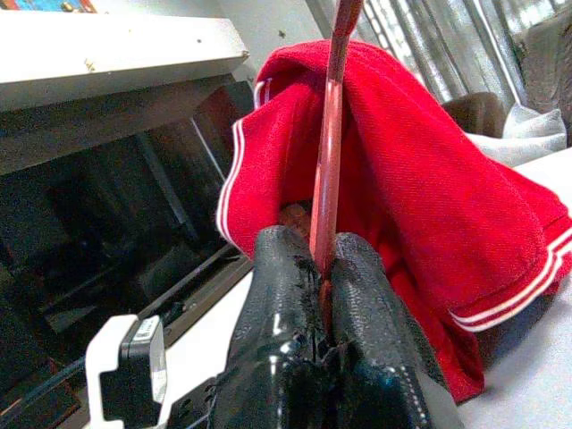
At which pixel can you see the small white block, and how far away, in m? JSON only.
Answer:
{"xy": [100, 357], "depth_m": 0.165}

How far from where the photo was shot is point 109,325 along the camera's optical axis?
0.183 m

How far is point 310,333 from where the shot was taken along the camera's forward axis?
0.199 feet

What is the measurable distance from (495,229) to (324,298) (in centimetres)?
13.9

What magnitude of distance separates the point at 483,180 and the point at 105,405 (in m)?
0.210

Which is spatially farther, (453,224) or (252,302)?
(453,224)

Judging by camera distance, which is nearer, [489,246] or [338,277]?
[338,277]

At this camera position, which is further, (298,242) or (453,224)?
(453,224)

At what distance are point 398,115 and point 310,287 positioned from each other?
130mm

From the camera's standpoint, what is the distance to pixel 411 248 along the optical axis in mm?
186

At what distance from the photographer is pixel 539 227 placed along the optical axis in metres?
0.189

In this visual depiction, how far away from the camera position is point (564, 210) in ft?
0.755

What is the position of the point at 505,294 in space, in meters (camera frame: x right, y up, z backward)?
(0.111, -0.042, -0.182)

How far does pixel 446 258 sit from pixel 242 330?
0.489ft

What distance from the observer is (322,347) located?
0.062 meters

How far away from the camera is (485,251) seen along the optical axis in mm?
179

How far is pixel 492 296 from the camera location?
183 millimetres

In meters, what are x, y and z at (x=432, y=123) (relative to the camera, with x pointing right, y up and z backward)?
(0.072, 0.043, -0.177)
